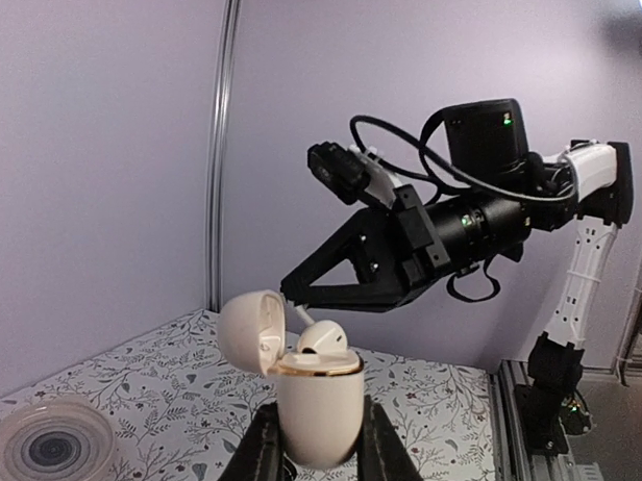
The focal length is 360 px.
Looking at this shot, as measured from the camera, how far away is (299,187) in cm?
80.1

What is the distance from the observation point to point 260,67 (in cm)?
79.6

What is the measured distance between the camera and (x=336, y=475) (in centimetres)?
37.6

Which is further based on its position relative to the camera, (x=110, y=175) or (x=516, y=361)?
(x=516, y=361)

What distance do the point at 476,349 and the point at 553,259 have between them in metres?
0.25

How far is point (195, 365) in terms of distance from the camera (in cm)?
60.6

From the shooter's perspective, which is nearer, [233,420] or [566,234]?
[233,420]

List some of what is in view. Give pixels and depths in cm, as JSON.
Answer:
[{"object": "white charging case", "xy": [321, 409], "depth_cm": 7.4}]

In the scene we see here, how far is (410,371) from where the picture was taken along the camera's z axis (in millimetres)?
650

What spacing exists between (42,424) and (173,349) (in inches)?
12.91

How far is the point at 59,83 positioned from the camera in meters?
0.43

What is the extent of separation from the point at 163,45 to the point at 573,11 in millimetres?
885

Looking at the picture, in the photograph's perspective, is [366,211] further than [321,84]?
No

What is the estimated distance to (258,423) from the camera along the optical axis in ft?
0.27

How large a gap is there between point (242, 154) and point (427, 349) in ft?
2.08

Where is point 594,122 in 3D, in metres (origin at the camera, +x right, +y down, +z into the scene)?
(0.555, -0.239, 0.546)

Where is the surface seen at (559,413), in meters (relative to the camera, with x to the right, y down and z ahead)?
(0.387, 0.282, 0.441)

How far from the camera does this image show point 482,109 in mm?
227
